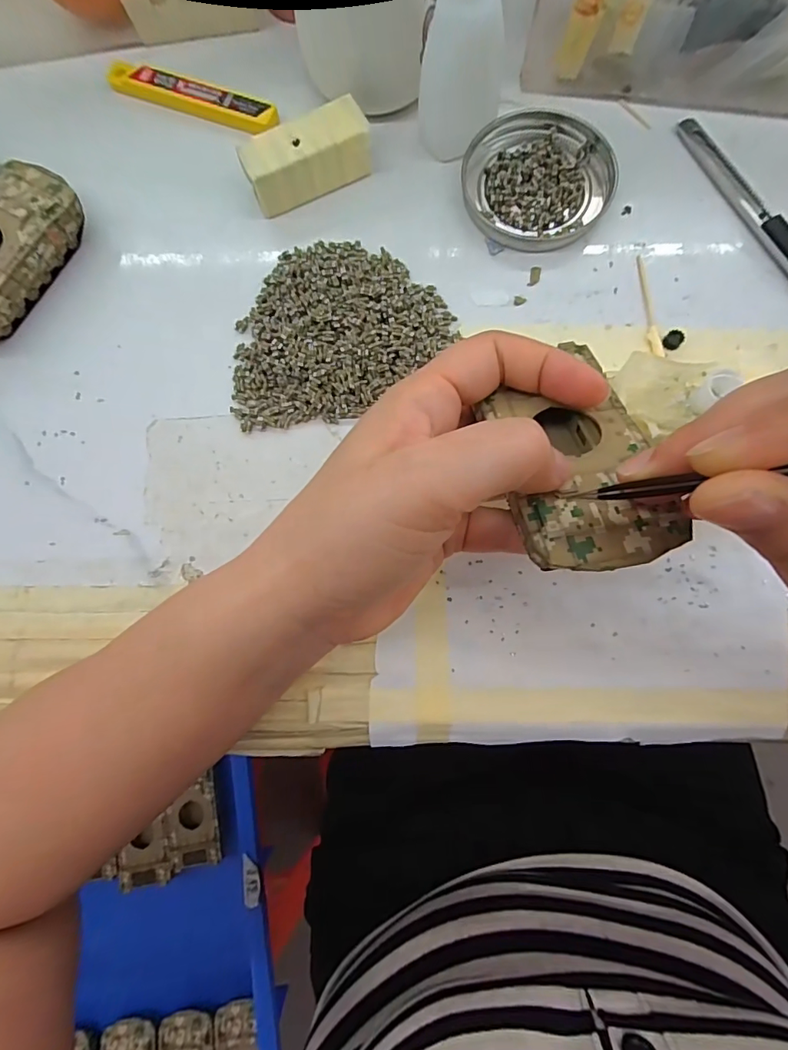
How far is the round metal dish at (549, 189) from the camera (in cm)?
25.5
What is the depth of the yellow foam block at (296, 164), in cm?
25.2
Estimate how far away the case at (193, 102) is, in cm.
26.9
